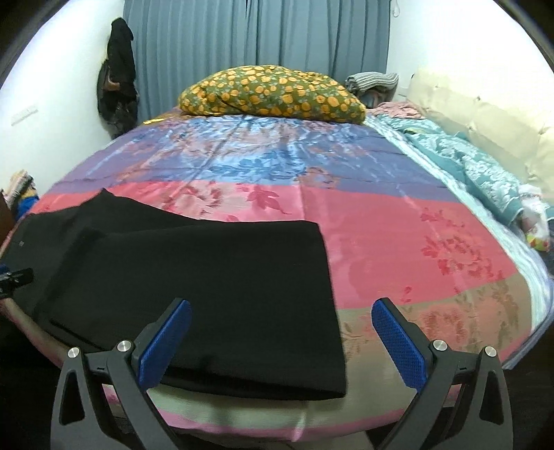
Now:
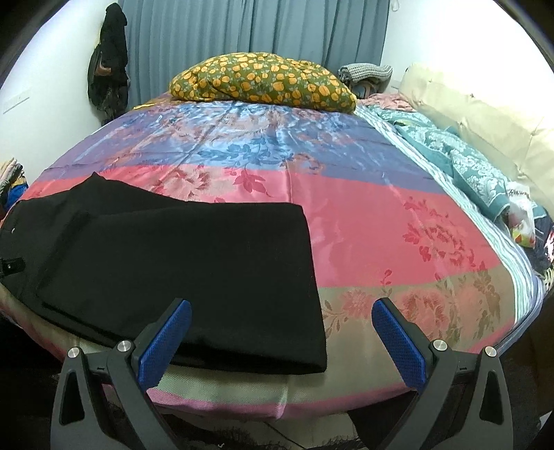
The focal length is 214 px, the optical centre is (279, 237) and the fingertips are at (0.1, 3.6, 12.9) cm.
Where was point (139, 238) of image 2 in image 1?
[149, 258]
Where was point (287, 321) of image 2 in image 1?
[306, 347]
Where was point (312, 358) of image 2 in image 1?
[331, 383]
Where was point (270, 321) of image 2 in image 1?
[288, 346]
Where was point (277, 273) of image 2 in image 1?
[294, 296]
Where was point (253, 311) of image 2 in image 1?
[269, 335]
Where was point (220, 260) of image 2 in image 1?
[235, 282]
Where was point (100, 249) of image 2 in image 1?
[110, 268]
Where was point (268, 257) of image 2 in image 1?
[285, 279]
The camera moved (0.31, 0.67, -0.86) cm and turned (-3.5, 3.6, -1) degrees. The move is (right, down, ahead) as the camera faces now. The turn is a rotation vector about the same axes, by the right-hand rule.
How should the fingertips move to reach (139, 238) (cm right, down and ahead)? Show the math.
In image 1: (149, 258)
Lens distortion: too large to triangulate
Depth by eye: about 18.8 cm
Right of the camera: about -14.7 cm
Down from the camera: about 0.1 cm
From the fingertips = (right, down, depth) - fingertips = (-14.7, 0.1, 18.8) - (0.1, 3.6, 12.9) = (-14.8, -3.5, 5.9) cm
Between the fingers? no
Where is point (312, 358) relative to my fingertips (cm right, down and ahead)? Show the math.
In image 1: (331, 383)
Lens distortion: too large to triangulate
Depth by eye: about 13.5 cm
Right of the camera: about 2.4 cm
Down from the camera: about 8.7 cm
From the fingertips = (right, down, depth) - fingertips = (2.4, 8.7, 13.5) - (0.1, 3.6, 12.9) = (2.3, 5.1, 0.6) cm
Between the fingers? no
